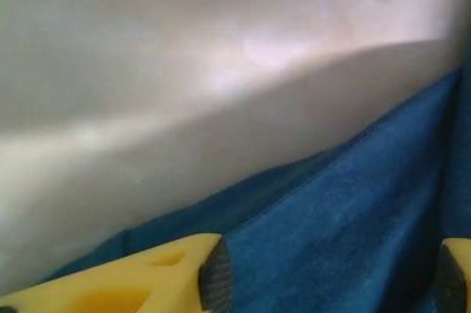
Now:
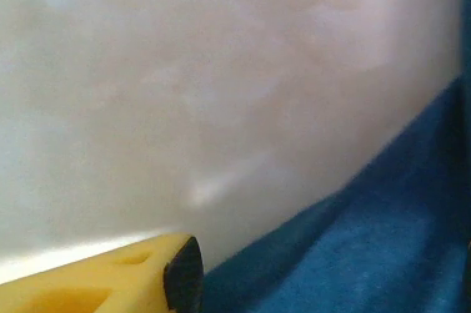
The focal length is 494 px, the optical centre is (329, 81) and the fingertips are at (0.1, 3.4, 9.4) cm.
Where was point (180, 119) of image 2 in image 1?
[236, 51]
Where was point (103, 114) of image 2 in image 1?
[175, 29]
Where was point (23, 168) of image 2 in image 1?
[92, 58]
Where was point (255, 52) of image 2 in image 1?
[308, 16]
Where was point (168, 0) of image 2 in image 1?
out of view
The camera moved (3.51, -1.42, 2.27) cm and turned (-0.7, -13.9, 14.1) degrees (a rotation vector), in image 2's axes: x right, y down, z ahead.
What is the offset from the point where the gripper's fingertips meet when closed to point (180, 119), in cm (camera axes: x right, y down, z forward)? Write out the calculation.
Match in image 1: (236, 51)
Lens distortion: small
With the camera's turn undone = (236, 51) rotated by (0.7, 13.9, -14.1) degrees = (351, 54)
Disparity in x = 351 - 180 = 171 px
Pixels from centre = 351 - 329 = 22 px
Depth = (focal length * move right - pixels from centre * move ahead) / disparity = (494 * 3.51 - 22 * 2.27) / 171 = (1733.94 - 49.94) / 171 = 1684 / 171 = 9.8 cm
Right of the camera = (x - centre x) * depth / focal length = (180 - 329) * 9.8 / 494 = -3.0 cm
Down from the camera = (y - centre y) * depth / focal length = (119 - 81) * 9.8 / 494 = 0.8 cm
From the fingertips = (right, down, depth) - fingertips = (-3.0, 0.8, 9.8) - (0.1, 3.4, 9.4) = (-3.1, -2.6, 0.4) cm
If I closed now, would that point be between the fingertips? no
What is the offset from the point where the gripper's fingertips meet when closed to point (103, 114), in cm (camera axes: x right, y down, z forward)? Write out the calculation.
Match in image 1: (175, 29)
Lens distortion: small
With the camera's turn undone = (175, 29) rotated by (0.7, 13.9, -14.1) degrees = (290, 49)
Disparity in x = 290 - 103 = 187 px
Pixels from centre = 290 - 329 = -39 px
Depth = (focal length * move right - pixels from centre * move ahead) / disparity = (494 * 3.51 - (-39) * 2.27) / 187 = (1733.94 - (-88.53)) / 187 = 1822.47 / 187 = 9.7 cm
Right of the camera = (x - centre x) * depth / focal length = (103 - 329) * 9.7 / 494 = -4.4 cm
Down from the camera = (y - centre y) * depth / focal length = (114 - 81) * 9.7 / 494 = 0.6 cm
From the fingertips = (right, down, depth) - fingertips = (-4.4, 0.6, 9.7) - (0.1, 3.4, 9.4) = (-4.5, -2.8, 0.3) cm
If I closed now, would that point be between the fingertips? no
